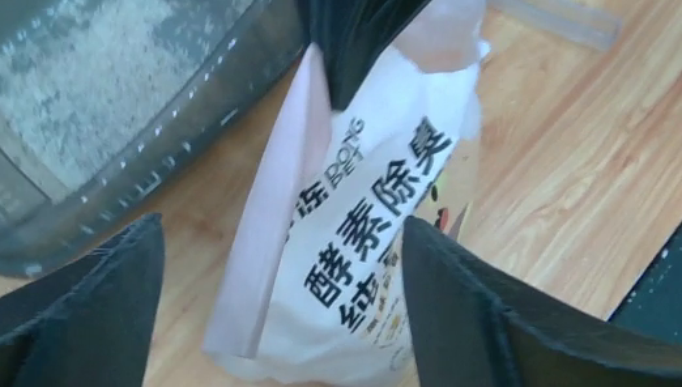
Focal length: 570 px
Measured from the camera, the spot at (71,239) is 40.2 centimetres away.
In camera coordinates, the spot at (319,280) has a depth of 24.7 centimetres.
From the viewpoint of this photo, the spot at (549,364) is 7.4 centimetres away.
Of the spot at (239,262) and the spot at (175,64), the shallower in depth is the spot at (239,262).
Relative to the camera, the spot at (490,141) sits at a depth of 49.6 centimetres.
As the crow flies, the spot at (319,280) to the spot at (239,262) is 7.6 centimetres.
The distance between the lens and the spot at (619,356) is 7.1 centimetres.
